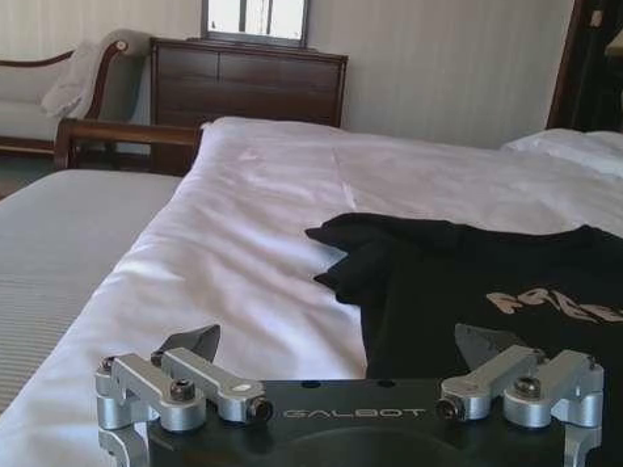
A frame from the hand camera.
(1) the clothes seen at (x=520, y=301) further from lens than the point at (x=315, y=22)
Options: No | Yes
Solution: No
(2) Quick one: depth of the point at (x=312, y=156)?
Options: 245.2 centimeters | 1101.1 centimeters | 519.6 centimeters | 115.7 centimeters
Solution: 115.7 centimeters
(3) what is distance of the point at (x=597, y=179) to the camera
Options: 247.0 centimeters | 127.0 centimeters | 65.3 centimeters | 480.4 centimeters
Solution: 127.0 centimeters
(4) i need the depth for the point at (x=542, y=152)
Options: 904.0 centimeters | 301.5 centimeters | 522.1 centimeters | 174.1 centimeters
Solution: 174.1 centimeters
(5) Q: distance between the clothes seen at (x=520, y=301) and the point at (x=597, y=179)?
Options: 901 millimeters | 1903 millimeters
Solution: 901 millimeters
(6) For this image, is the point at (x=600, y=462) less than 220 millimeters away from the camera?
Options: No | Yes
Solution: No
